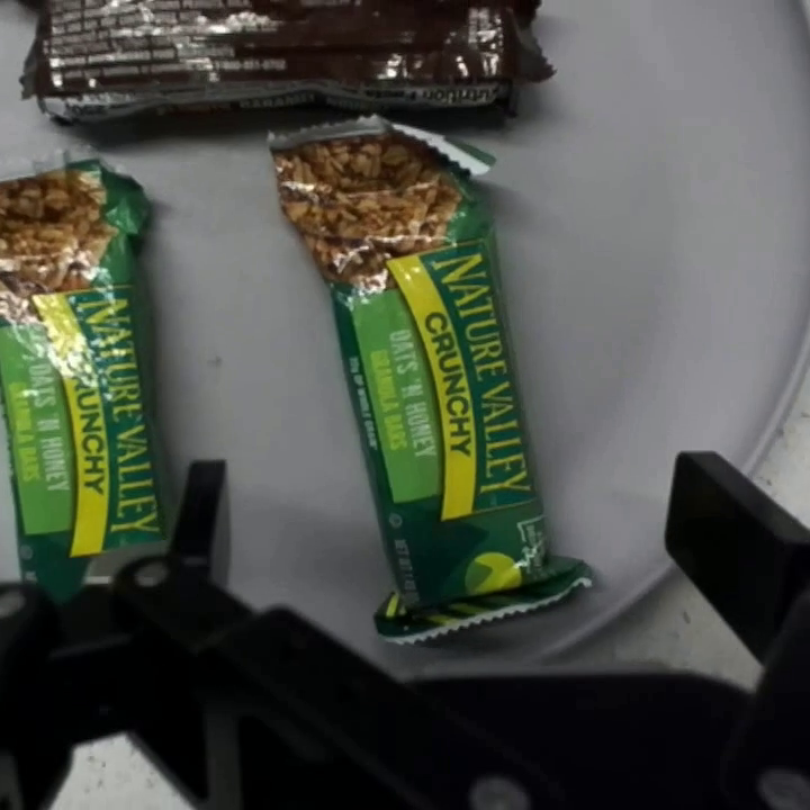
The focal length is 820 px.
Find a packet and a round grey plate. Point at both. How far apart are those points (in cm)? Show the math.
Packet: pixel (380, 200), depth ~ 20.3 cm
Round grey plate: pixel (665, 178), depth ~ 21.3 cm
Difference across the image ~ 7.5 cm
Depth difference = 21.3 - 20.3 = 1.0 cm
Total distance = sqrt(difference across the image**2 + depth difference**2) = sqrt(7.5**2 + 1.0**2) = 7.6 cm
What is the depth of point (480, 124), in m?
0.216
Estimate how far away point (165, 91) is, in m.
0.197
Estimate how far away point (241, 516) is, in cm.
23.3
